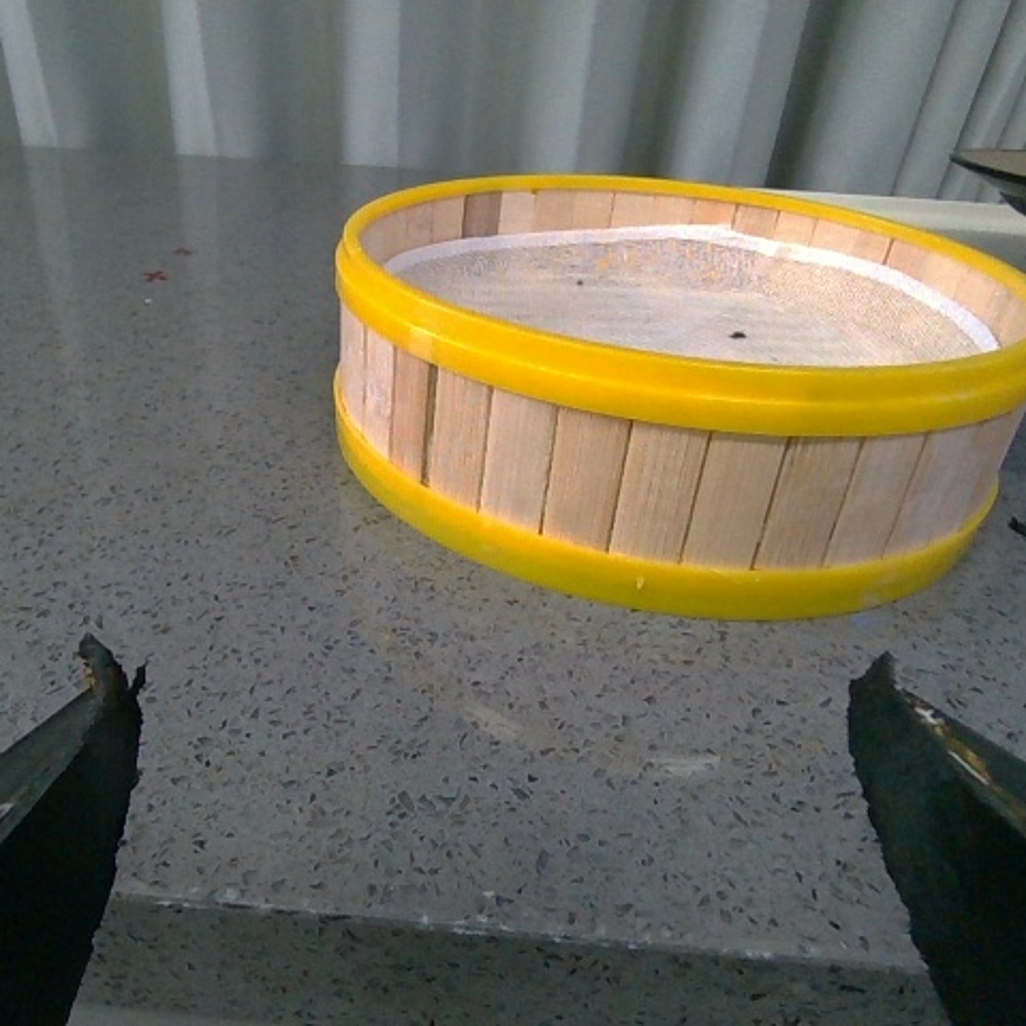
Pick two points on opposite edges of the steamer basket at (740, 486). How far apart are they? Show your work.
Actual size ≈ 18.3 cm
Edge pixels: (341, 356), (1009, 439)
Size in pixels = √((1009 - 341)² + (439 - 356)²) = 673 px
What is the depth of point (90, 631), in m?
0.205
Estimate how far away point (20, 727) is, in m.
0.178
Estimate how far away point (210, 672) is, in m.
0.195
